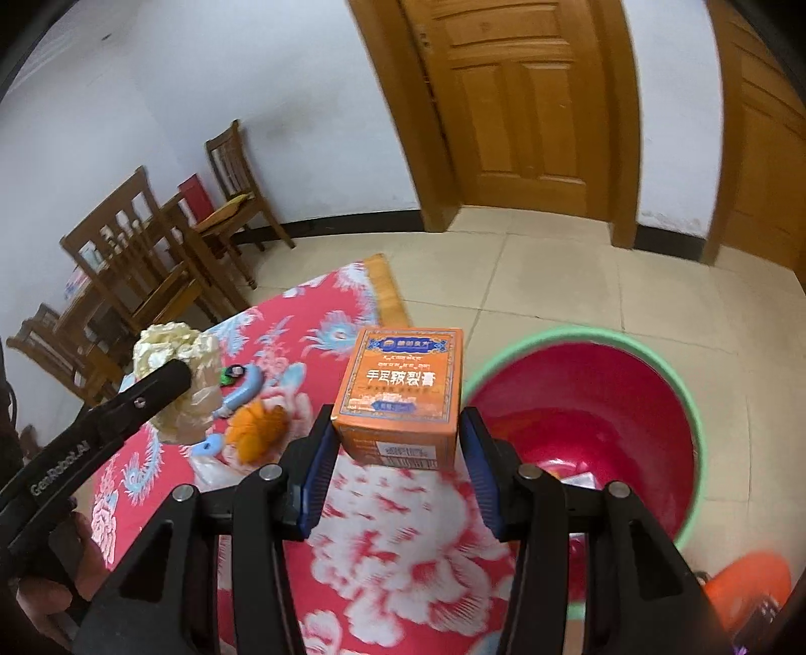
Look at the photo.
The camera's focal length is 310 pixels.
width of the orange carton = 4.4 centimetres
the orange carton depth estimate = 10.4 centimetres
